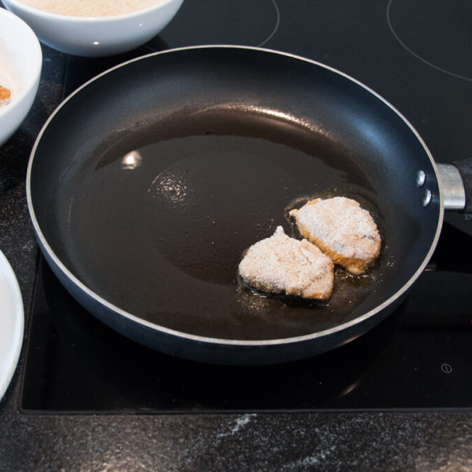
What is the distance between pixel (x=188, y=105) and the pan interior seen at (x=210, y=211), measured point to point, in inches? Reply in plain English.

Close to 4.6 inches.

whats closer to the camera the pan rim seen at (x=219, y=340) or pixel (x=188, y=105)
Reply in plain English.

The pan rim seen at (x=219, y=340), by the look of it.

Next, the distance between the pan rim seen at (x=219, y=340) and pixel (x=70, y=352). [inches] Reply in plain English.

That's roughly 4.2 inches.

Quick one: depth of pixel (x=174, y=225), in inches? Reply in plain English.

About 19.8 inches.

